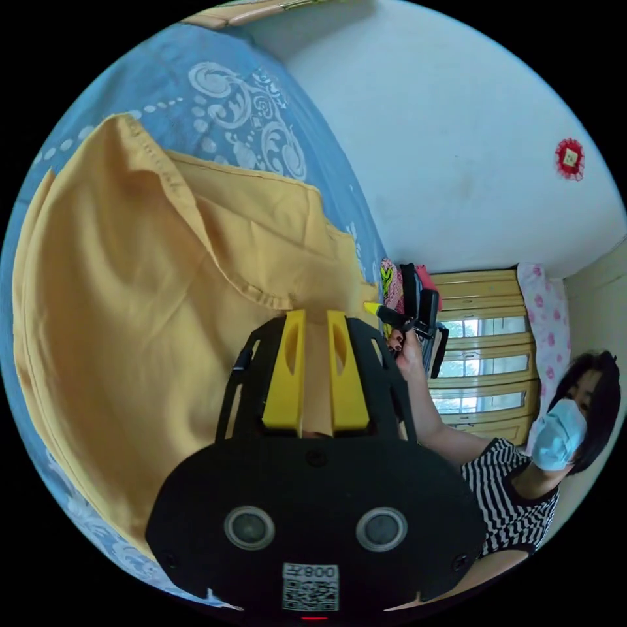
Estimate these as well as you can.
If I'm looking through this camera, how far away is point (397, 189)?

65.6cm

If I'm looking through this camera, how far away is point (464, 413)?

136.6cm

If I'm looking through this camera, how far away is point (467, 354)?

143.3cm

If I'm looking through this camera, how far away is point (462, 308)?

146.6cm

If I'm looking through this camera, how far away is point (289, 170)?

22.1cm

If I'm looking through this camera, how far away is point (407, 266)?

122.6cm

